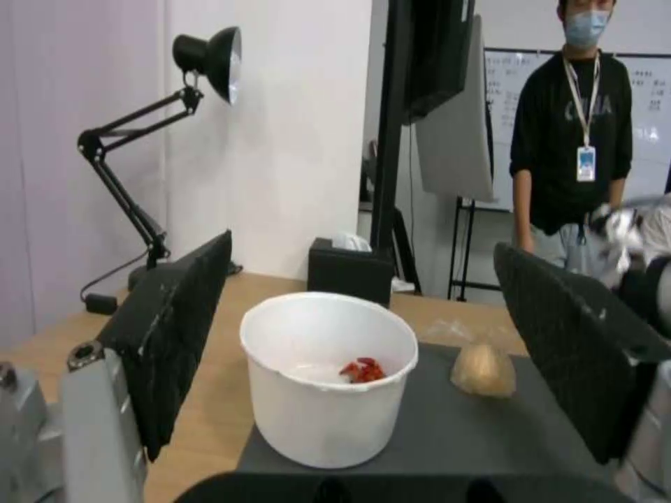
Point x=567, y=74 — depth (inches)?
59.7
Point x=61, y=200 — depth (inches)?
37.6
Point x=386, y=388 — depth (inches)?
14.6
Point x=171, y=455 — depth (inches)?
15.6
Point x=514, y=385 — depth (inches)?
20.6
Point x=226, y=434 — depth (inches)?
17.1
